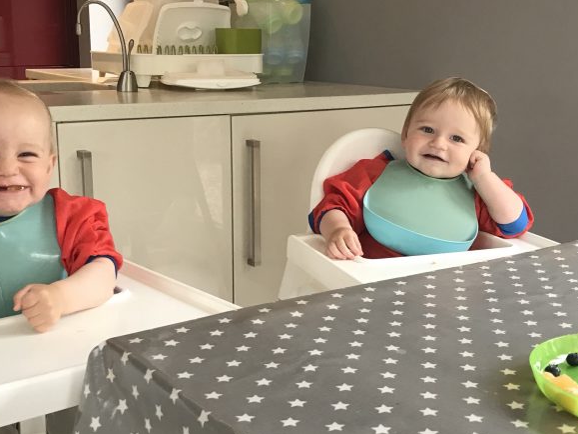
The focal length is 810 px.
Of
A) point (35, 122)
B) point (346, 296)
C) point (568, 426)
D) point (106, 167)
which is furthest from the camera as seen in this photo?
point (106, 167)

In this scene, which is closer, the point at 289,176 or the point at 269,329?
the point at 269,329

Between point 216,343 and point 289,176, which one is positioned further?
point 289,176

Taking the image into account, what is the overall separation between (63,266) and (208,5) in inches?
57.6

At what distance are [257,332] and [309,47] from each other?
6.91 feet

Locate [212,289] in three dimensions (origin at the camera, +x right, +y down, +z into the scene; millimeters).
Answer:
(-202, 190, 2120)

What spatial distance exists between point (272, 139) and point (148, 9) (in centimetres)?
66

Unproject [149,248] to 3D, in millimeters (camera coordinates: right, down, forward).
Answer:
(-342, 77, 1982)

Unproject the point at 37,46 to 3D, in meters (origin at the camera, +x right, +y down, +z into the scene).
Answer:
(-1.42, -0.96, 4.58)

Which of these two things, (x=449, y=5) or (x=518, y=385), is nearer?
(x=518, y=385)

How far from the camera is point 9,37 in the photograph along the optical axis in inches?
177

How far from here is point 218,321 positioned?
0.83m

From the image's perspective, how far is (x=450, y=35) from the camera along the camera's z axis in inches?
87.0

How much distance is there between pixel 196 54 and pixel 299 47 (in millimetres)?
402

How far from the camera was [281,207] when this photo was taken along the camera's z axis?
2187 mm

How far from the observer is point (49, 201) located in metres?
1.22

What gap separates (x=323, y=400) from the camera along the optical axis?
648mm

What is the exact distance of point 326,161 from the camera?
1596 mm

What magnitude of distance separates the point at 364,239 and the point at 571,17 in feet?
2.63

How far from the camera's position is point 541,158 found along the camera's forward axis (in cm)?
199

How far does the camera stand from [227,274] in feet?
7.03

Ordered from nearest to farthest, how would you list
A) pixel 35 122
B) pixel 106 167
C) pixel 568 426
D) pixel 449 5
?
pixel 568 426, pixel 35 122, pixel 106 167, pixel 449 5

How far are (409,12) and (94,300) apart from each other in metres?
1.58
